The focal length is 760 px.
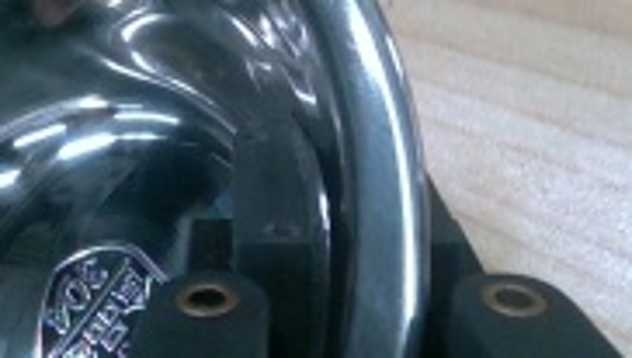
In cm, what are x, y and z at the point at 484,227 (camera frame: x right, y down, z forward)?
(2.6, 0.7, 12.2)

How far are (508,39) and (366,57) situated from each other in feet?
0.195

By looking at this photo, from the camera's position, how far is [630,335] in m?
0.109

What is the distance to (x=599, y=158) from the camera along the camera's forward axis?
119 mm

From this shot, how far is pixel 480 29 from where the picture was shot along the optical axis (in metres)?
0.135

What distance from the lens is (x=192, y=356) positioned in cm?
6.2

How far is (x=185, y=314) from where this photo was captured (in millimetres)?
68

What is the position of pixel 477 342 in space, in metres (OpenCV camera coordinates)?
(0.014, 0.014, 0.067)

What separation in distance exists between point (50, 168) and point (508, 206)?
84 millimetres

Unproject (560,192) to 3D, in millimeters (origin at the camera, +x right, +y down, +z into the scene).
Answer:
(37, 2, 119)

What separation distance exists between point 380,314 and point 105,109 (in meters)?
0.086

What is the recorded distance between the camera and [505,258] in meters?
0.119

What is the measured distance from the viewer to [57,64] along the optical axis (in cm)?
14.0

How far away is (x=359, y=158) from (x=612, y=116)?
0.197ft

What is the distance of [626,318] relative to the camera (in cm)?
11.0

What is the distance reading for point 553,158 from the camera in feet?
0.400
